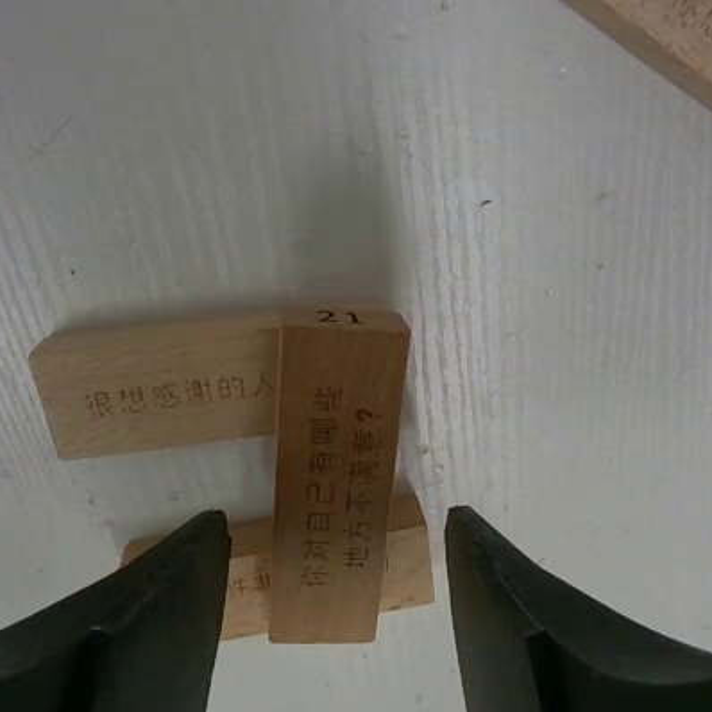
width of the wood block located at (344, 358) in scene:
0.023 m
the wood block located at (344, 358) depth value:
0.132 m
